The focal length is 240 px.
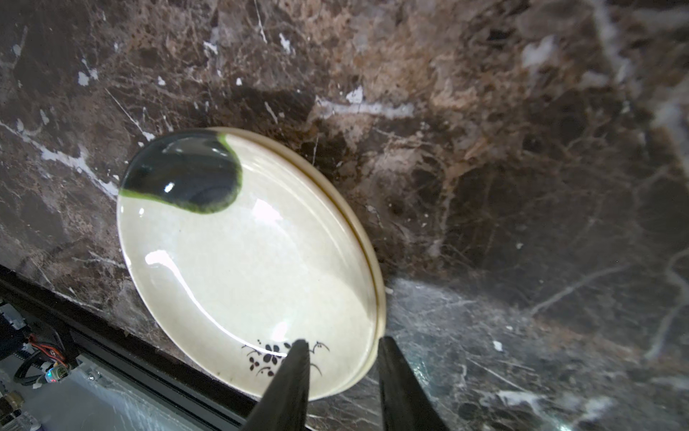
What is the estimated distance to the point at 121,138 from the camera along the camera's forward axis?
0.507 ft

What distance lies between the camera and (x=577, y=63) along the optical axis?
0.245 ft

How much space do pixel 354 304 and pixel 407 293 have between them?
2.7 cm

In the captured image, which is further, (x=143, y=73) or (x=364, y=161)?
(x=143, y=73)

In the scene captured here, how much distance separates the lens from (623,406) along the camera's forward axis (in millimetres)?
103

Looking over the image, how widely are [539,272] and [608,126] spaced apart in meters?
0.053

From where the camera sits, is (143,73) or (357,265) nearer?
(357,265)

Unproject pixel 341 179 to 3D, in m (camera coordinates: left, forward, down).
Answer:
(0.001, 0.113, -0.015)

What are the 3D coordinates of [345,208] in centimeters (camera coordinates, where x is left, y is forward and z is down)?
(0.0, 9.6, -0.2)

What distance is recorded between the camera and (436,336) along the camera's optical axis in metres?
0.123

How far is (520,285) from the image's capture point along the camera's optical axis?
10.2 centimetres

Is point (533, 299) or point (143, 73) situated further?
point (143, 73)

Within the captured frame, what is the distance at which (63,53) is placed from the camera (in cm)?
14.7

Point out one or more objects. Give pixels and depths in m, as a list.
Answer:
- black rail [111, 336]: 0.266 m
- cream plate [242, 261]: 0.141 m

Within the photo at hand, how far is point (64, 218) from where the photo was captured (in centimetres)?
21.3

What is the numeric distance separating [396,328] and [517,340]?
55mm

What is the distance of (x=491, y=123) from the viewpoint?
0.285ft

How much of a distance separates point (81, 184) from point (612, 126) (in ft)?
1.015
